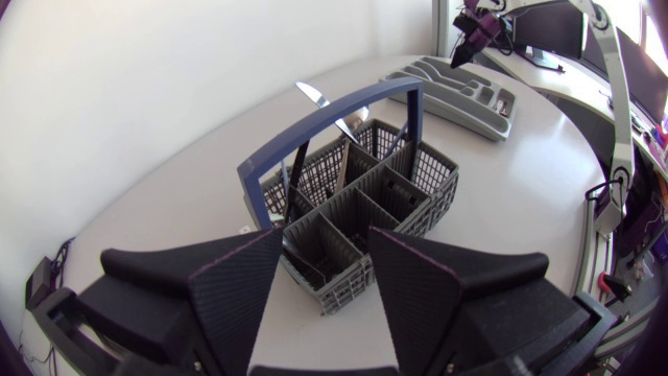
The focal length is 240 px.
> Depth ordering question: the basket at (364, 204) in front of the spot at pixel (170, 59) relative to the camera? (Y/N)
Y
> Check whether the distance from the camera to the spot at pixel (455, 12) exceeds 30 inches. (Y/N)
Y
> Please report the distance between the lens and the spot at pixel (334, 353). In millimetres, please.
Maybe 222 millimetres.
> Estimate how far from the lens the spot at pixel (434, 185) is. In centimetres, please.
Maybe 30.8 centimetres.
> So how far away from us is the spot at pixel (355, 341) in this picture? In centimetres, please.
About 23.1 centimetres from the camera.
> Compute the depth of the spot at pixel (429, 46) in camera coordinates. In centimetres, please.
Maybe 119.4 centimetres.
